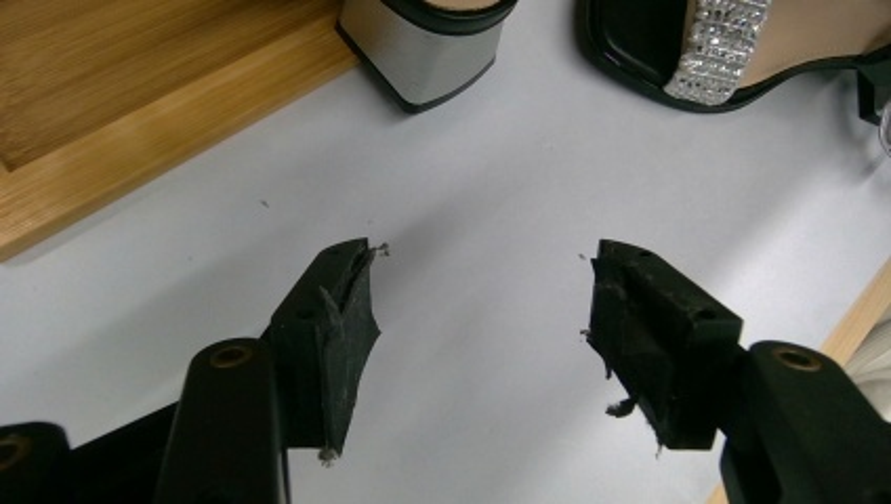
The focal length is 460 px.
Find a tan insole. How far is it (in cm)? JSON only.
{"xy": [814, 28], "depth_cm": 23.4}
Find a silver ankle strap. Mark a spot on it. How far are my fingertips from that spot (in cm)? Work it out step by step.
Where the fingertips would meet: pixel (484, 282), depth ≈ 11.4 cm
Silver ankle strap: pixel (728, 24), depth ≈ 19.8 cm
Forward = object depth − fingertip depth = 19.8 − 11.4 = 8.4 cm
Right of the fingertips ≈ 11.4 cm
Down from the fingertips ≈ -10.7 cm
Total distance = √(forward² + right² + down²) = √(8.4² + 11.4² + (-10.7)²) = 17.7 cm
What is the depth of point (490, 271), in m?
0.192
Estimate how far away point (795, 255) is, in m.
0.237
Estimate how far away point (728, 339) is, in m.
0.071
